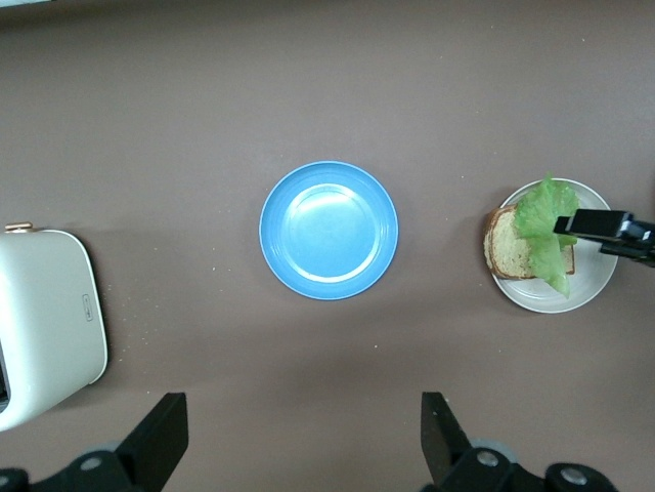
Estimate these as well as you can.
Camera-to-toaster at 46,308 range? (in metres) Just the number. 0.470
I want to know how far pixel 488,415 is from the camera. (in metres) Just the number. 0.615
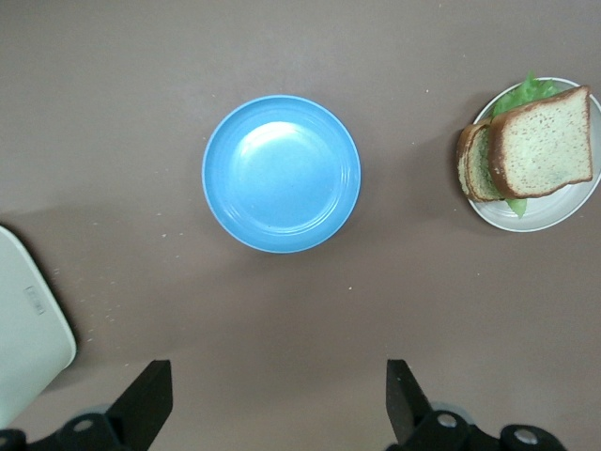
Camera-to-blue plate at 281,174 range? (in metres) Just the number. 0.475
I want to know how far pixel 30,108 is from the camera. (in metres) Just the number. 0.444
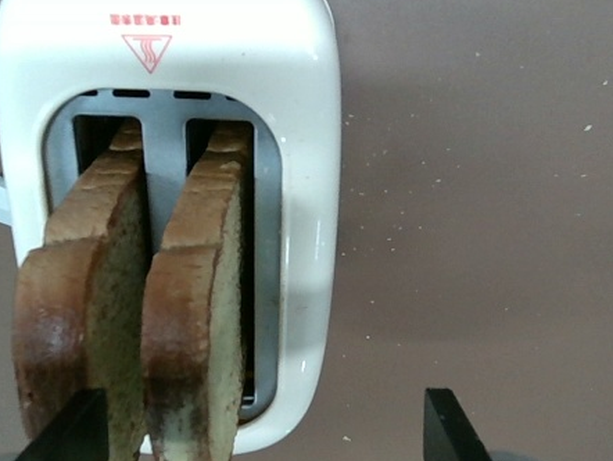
Camera-to-pixel 29,195 range? (in metres) Just the number. 0.202
I want to know how far the white toaster at 165,36 is from the camera. (in metres) Just the number. 0.176
